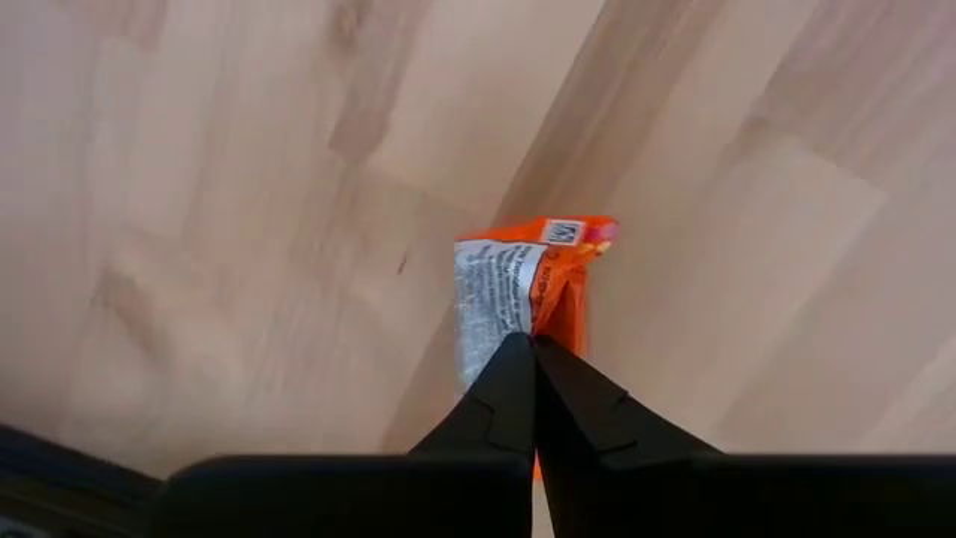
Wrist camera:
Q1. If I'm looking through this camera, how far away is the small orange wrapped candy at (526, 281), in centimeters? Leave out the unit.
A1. 11

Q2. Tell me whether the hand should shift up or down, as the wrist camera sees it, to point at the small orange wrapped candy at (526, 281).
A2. up

